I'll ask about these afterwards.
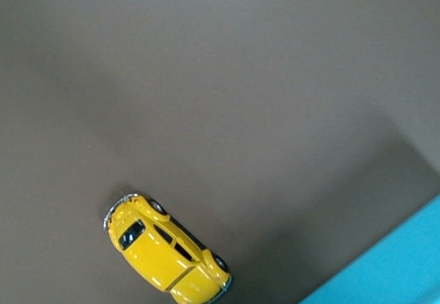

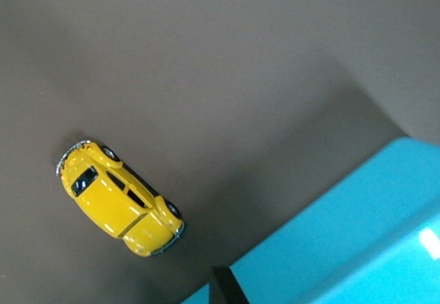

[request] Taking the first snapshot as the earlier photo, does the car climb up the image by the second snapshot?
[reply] yes
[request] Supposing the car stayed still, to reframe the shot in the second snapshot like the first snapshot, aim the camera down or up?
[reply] up
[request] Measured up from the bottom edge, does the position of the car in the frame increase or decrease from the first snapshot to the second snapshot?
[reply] increase
